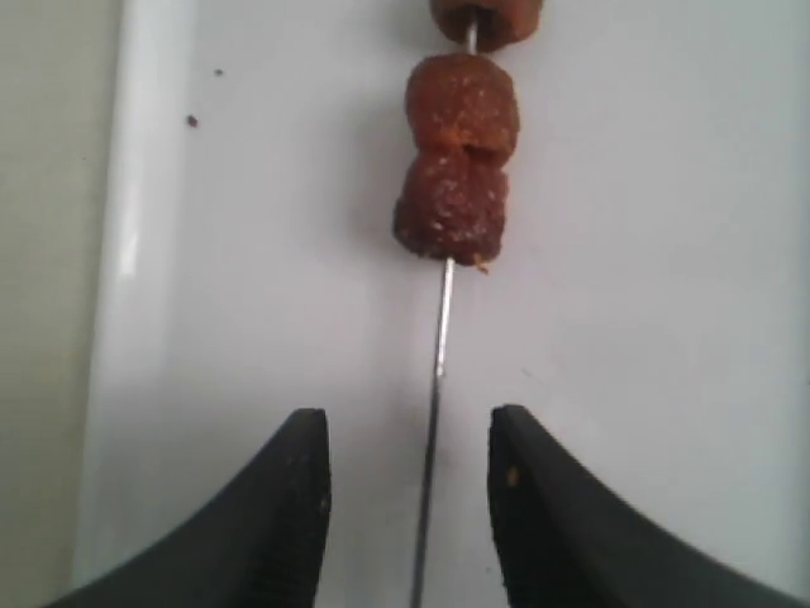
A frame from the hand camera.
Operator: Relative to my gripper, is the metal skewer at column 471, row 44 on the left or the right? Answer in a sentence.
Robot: To center on the metal skewer at column 471, row 44, the arm must translate right.
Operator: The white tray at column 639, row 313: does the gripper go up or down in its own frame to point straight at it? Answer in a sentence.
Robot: To aim directly at the white tray at column 639, row 313, the end effector must shift, in its own frame, up.
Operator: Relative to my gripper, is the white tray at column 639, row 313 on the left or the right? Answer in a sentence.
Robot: To center on the white tray at column 639, row 313, the arm must translate right.
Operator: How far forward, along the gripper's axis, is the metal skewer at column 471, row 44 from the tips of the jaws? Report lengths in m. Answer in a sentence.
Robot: Only counting the approach direction, the metal skewer at column 471, row 44 is forward of the fingertip plane by 0.051 m.
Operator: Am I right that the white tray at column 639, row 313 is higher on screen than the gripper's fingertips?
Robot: Yes.
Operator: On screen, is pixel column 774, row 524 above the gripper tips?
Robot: No.
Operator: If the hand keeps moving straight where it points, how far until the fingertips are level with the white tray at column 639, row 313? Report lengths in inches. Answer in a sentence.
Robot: Ignoring sideways offset, the white tray at column 639, row 313 is ahead of the fingertips along the approach axis by 0.7 in.
